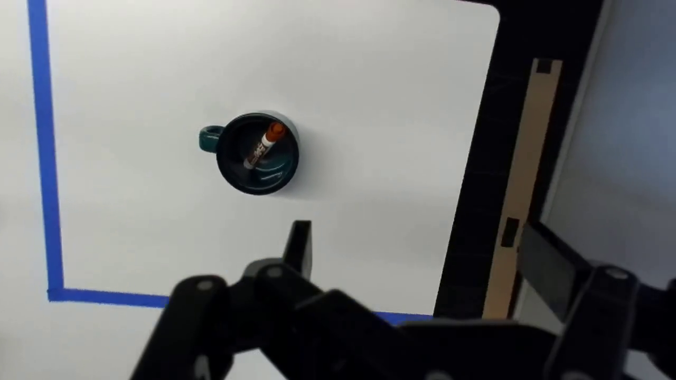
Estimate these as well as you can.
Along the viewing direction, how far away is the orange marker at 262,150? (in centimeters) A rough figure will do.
50
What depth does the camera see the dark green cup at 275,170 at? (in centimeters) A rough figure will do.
56
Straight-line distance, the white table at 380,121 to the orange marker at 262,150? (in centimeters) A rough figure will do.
18
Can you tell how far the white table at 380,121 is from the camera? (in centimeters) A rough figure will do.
58
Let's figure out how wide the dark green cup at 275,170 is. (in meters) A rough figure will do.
0.11
